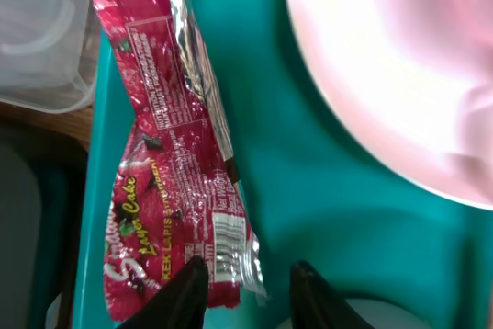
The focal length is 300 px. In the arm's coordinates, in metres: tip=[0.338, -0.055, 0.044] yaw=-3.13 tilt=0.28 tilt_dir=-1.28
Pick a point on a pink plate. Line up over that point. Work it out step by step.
Pink plate: pixel (396, 83)
Spot straight below the gripper: (253, 230)
Error right in the image ≈ 0.056 m
Error up in the image ≈ 0.061 m
Image right, in the arm's axes = (cos(yaw), sin(yaw)) = (cos(-3.13), sin(-3.13)) = (-1.000, -0.012)
Image up, in the arm's axes = (-sin(yaw), cos(yaw)) = (0.012, -1.000)
Move = error right × image right + error up × image up = 0.056 × (-1.000, -0.012) + 0.061 × (0.012, -1.000) = (-0.055, -0.062) m
Target = tip + move = (0.338, -0.055) + (-0.055, -0.062) = (0.283, -0.117) m
Distance to move = √((-0.055)² + (-0.062)²) = 0.083 m
Lined up before the move (within 0.02 m)? 0.083 ≥ 0.02, so no
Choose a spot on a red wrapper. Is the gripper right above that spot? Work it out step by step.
Red wrapper: pixel (171, 156)
Spot straight below the gripper: (253, 230)
Error right in the image ≈ -0.033 m
Error up in the image ≈ 0.032 m
Image right, in the arm's axes = (cos(yaw), sin(yaw)) = (cos(-3.13), sin(-3.13)) = (-1.000, -0.012)
Image up, in the arm's axes = (-sin(yaw), cos(yaw)) = (0.012, -1.000)
Move = error right × image right + error up × image up = -0.033 × (-1.000, -0.012) + 0.032 × (0.012, -1.000) = (0.033, -0.032) m
Target = tip + move = (0.338, -0.055) + (0.033, -0.032) = (0.371, -0.087) m
Distance to move = √(0.033² + (-0.032)²) = 0.046 m
Lined up (within 0.02 m)? 0.046 ≥ 0.02, so no
